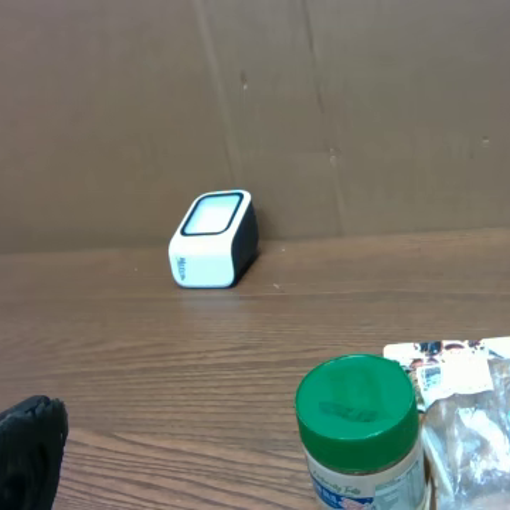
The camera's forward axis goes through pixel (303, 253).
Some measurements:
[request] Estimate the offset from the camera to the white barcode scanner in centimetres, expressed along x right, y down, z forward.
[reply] (-10.9, -1.6, 56.7)
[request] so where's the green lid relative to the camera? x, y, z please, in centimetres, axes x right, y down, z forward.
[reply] (2.7, 8.1, 23.4)
